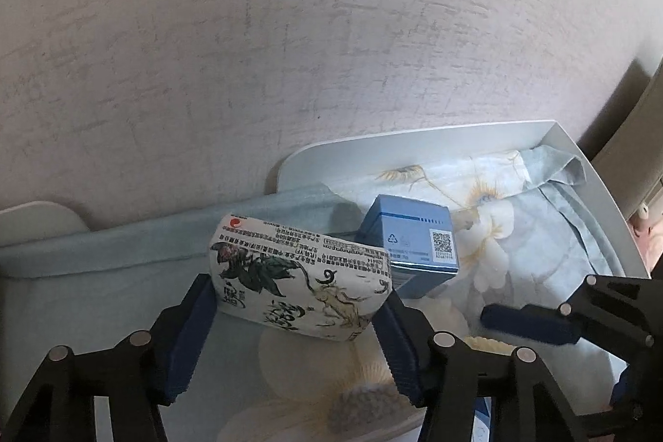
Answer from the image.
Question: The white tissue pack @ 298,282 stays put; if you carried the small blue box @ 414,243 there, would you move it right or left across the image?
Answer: left

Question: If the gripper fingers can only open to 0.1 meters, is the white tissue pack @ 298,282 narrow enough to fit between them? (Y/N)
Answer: Y

